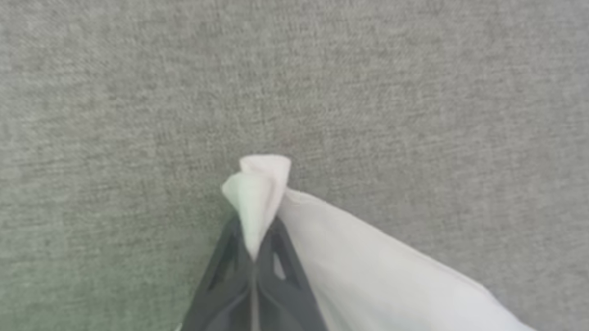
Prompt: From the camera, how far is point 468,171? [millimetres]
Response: approximately 101 millimeters

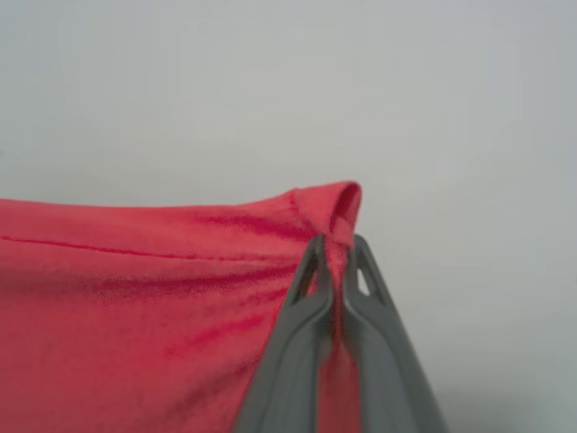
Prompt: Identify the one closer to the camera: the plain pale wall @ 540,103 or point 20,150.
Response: the plain pale wall @ 540,103

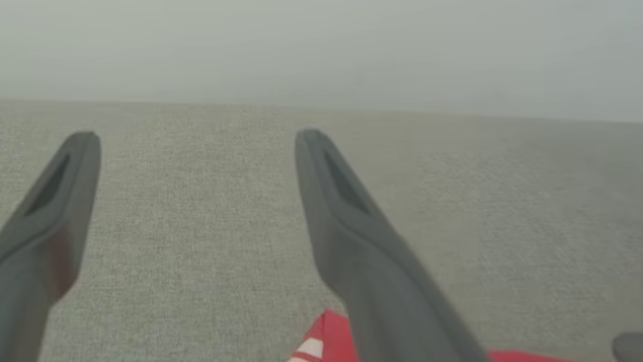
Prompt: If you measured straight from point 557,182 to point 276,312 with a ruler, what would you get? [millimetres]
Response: approximately 263 millimeters

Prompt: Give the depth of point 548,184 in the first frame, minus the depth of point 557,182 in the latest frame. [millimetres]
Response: -317 millimeters

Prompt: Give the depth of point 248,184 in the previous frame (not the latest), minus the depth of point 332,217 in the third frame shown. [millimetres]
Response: 357 millimeters

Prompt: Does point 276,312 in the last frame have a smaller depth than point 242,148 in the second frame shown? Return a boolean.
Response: true

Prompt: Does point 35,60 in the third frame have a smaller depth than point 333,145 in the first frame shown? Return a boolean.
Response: false

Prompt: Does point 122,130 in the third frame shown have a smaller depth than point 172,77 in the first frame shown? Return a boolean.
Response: false

